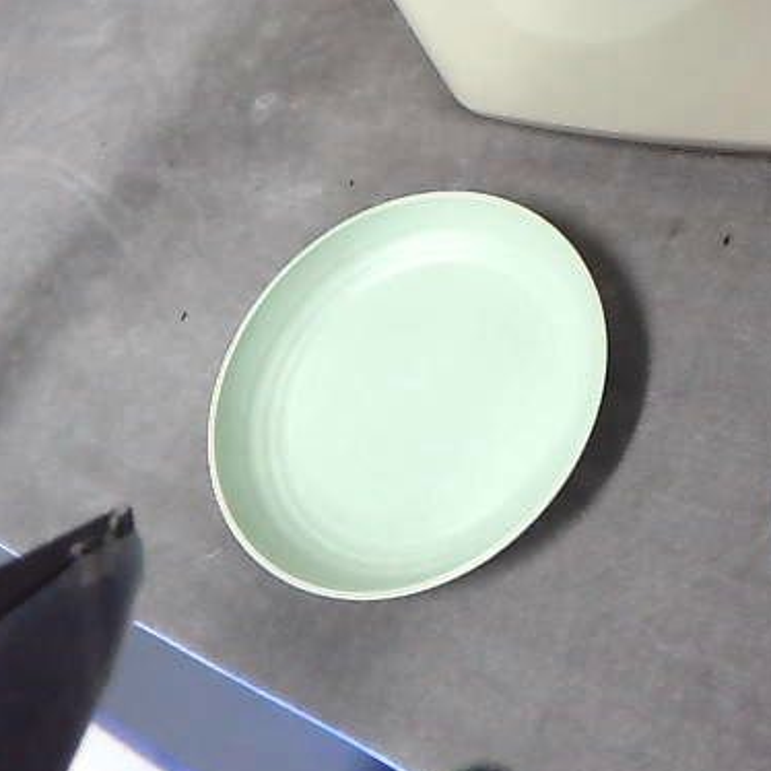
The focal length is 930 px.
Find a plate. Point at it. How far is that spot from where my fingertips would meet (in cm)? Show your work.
Where the fingertips would meet: at (469, 533), depth ≈ 13.4 cm
Plate: at (409, 394), depth ≈ 43.0 cm
Forward = object depth - fingertip depth = 43.0 - 13.4 = 29.6 cm
Right of the fingertips ≈ -2.8 cm
Down from the fingertips ≈ -0.7 cm
Straight-line distance = √(forward² + right² + down²) = √(29.6² + (-2.8)² + (-0.7)²) = 29.7 cm
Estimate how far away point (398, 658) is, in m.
0.384
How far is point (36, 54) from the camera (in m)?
0.704
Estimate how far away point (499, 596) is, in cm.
37.7
